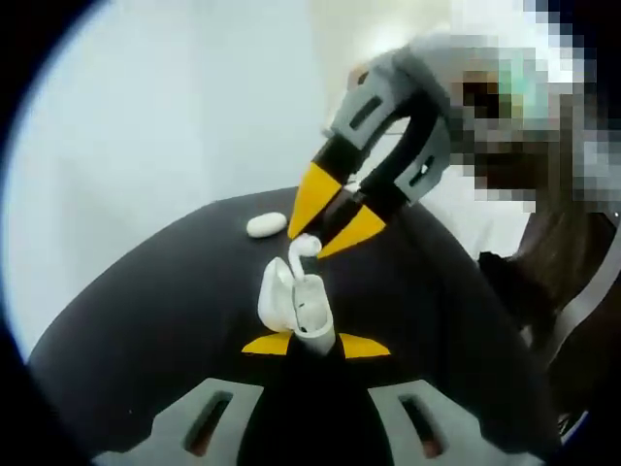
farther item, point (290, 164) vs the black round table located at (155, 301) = point (290, 164)
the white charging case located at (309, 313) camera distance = 0.109 metres
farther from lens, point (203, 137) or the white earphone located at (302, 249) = point (203, 137)
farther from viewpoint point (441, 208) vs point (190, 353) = point (441, 208)
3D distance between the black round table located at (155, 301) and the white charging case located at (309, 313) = 0.199 metres
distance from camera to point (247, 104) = 0.566 metres
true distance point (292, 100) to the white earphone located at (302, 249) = 0.623 metres
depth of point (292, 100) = 0.557 metres
